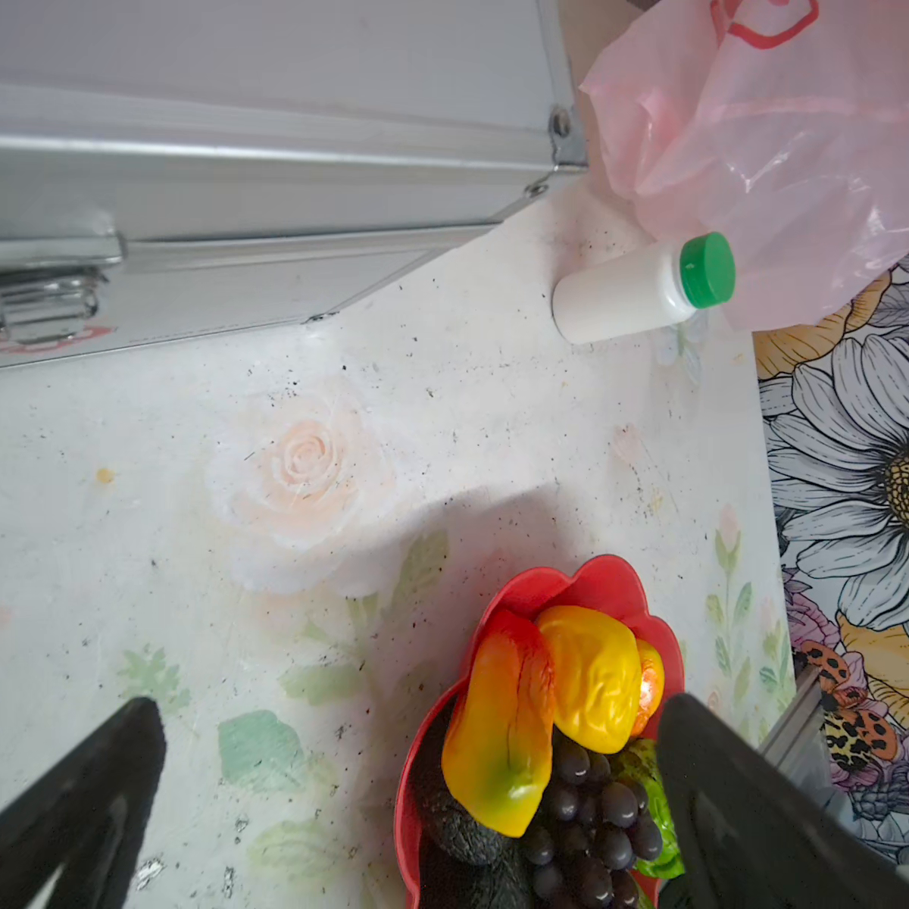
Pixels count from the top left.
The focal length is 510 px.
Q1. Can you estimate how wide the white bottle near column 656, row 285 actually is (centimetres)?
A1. I'd say 4.7 centimetres.

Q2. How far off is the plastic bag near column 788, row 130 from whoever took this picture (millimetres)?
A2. The camera is 310 millimetres from the plastic bag near column 788, row 130.

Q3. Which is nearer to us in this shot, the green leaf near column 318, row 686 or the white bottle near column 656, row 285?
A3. It looks like the green leaf is nearer.

